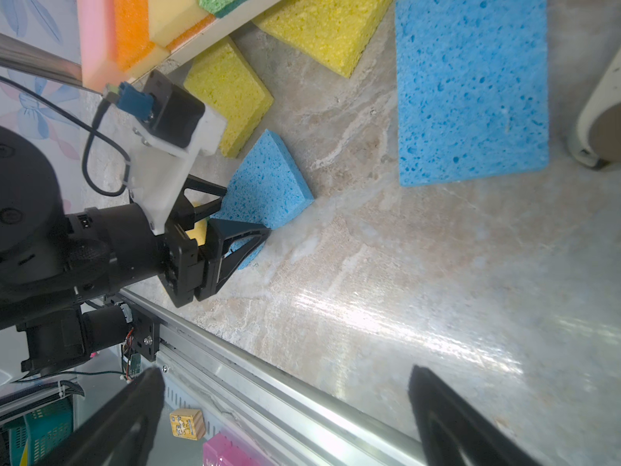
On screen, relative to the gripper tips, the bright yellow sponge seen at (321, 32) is higher.
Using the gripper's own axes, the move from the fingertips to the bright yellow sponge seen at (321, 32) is 2.3 cm to the right, 13.0 cm up and 19.5 cm forward.
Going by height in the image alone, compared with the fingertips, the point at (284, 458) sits lower.
